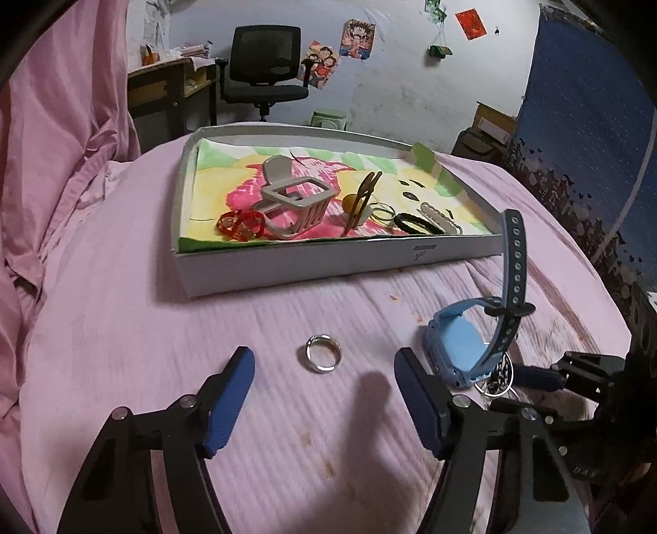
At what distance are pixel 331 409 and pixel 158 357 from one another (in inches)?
3.59

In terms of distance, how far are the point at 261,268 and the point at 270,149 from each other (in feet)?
0.772

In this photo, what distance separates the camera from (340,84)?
1.524 metres

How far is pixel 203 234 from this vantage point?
16.3 cm

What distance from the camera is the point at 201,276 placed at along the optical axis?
12.3 cm

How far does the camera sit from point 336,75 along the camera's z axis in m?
1.459

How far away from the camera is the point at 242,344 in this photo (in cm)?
12.4

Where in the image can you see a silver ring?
(319, 358)

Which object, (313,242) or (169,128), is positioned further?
(169,128)

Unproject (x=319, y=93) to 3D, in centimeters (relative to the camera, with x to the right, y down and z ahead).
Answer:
(-3.8, -151.5, 155.6)

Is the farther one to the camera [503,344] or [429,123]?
[429,123]

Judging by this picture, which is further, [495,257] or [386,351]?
[495,257]

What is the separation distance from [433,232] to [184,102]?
0.860 m

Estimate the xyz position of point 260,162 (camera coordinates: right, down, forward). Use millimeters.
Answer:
(-75, -145, 263)

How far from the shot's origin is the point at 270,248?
0.408ft

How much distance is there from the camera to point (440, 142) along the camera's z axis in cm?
210.8

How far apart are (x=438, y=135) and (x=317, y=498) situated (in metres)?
2.784

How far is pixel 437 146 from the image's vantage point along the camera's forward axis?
7.006 feet
